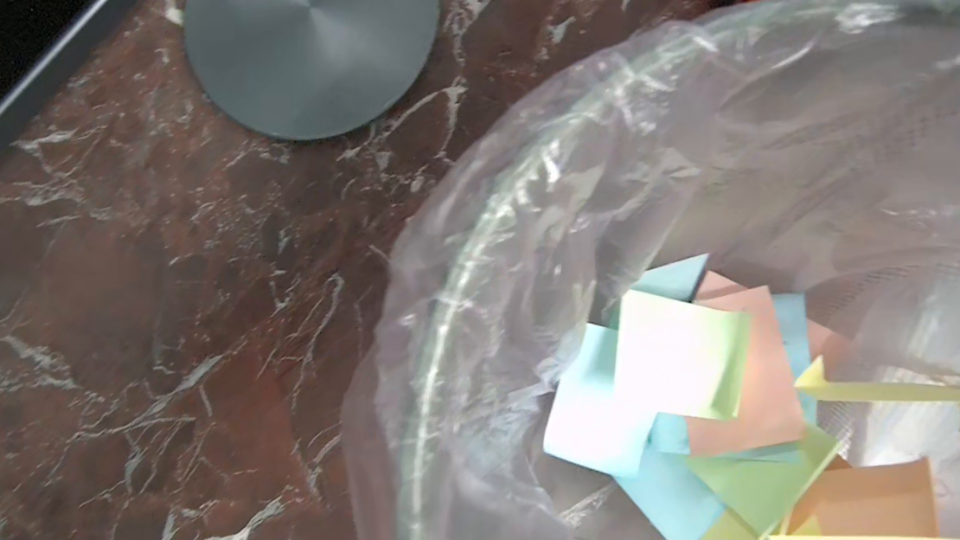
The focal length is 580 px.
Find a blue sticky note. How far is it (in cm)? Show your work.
Pixel: (666, 489)
Edges: (646, 516), (695, 474)
Size in pixels = sqrt((695 - 646)^2 + (516 - 474)^2) = 65 px
Actual size: about 3.1 cm
Distance = focal length * actual size / size in pixels = 580 * 3.1 / 65 = 27.7 cm
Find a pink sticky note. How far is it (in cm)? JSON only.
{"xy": [770, 421], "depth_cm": 27.0}
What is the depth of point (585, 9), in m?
0.448
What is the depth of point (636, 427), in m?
0.298
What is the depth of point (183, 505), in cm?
39.6
